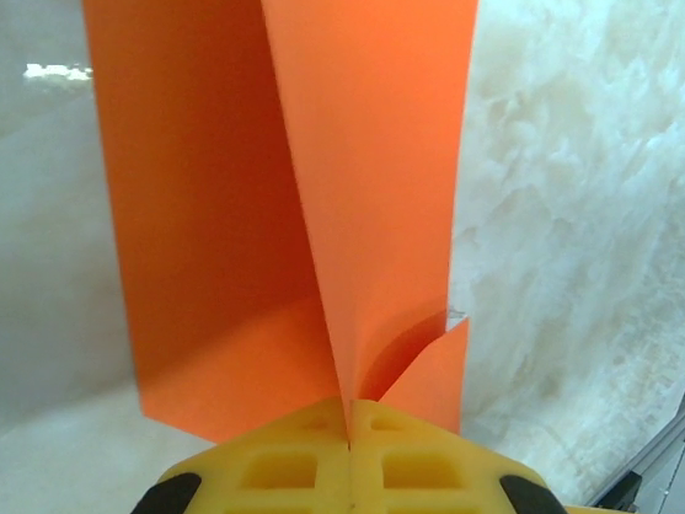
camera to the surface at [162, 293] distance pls Approximately 96 millimeters.
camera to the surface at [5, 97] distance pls Approximately 72 millimeters.
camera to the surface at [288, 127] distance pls Approximately 99 millimeters.
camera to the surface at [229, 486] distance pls Approximately 62 millimeters.
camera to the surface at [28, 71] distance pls Approximately 72 millimeters.
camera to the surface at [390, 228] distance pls Approximately 131 millimeters.
